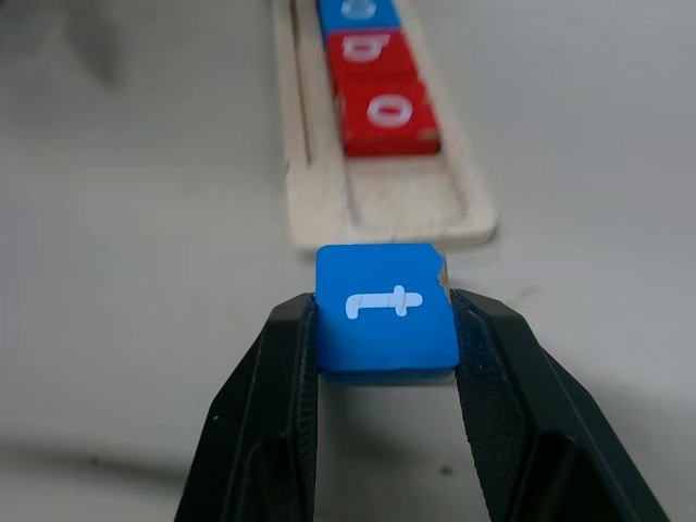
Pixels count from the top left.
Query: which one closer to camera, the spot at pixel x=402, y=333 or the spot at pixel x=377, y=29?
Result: the spot at pixel x=402, y=333
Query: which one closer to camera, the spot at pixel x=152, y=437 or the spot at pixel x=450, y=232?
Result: the spot at pixel x=152, y=437
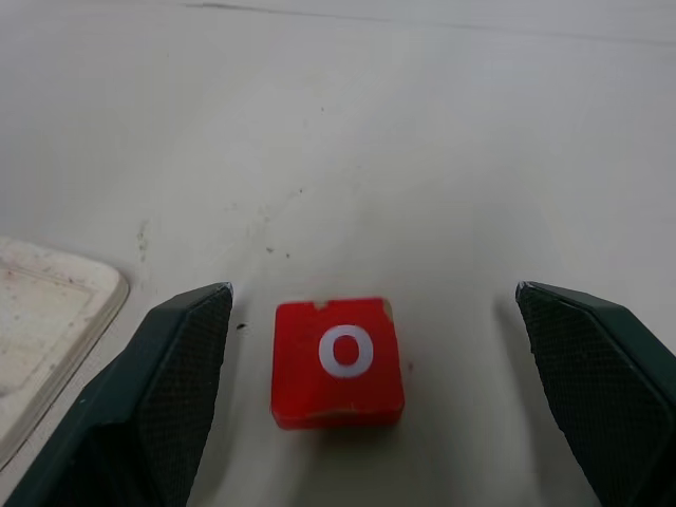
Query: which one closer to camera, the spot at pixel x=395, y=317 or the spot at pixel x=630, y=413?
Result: the spot at pixel x=630, y=413
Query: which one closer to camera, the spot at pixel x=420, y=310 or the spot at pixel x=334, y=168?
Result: the spot at pixel x=420, y=310
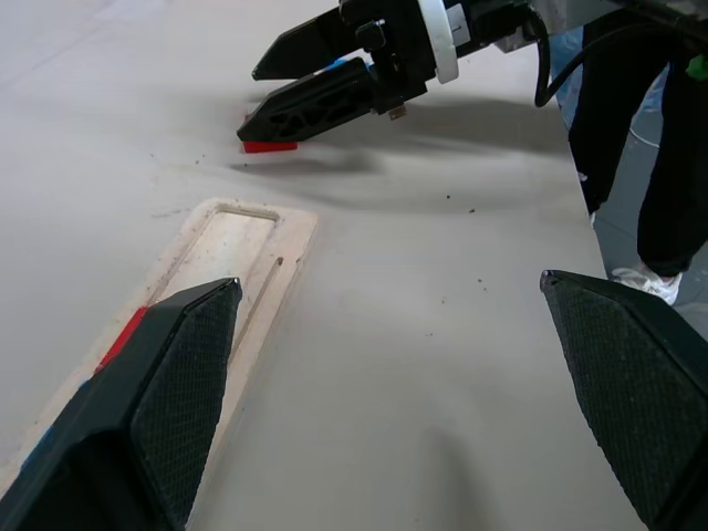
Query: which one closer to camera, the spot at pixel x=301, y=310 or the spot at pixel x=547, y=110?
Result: the spot at pixel x=301, y=310
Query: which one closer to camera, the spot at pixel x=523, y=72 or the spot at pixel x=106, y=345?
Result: the spot at pixel x=106, y=345
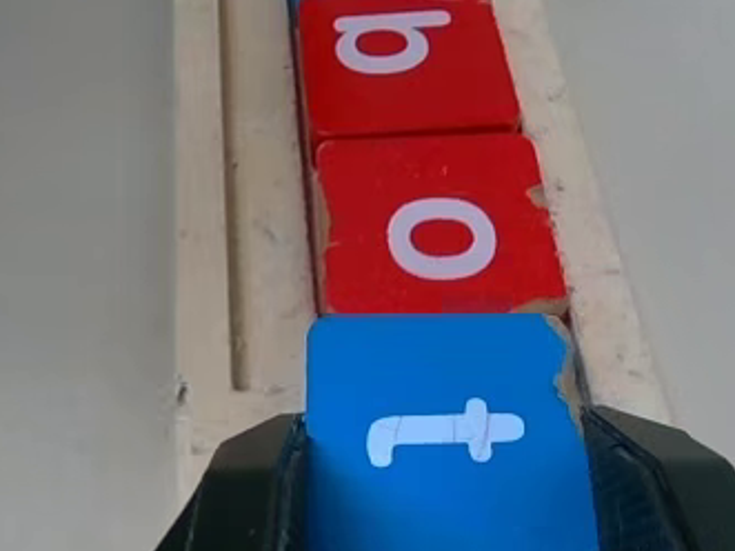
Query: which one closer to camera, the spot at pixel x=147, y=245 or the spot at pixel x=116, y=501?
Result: the spot at pixel x=116, y=501
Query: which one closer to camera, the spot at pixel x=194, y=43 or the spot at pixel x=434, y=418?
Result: the spot at pixel x=434, y=418
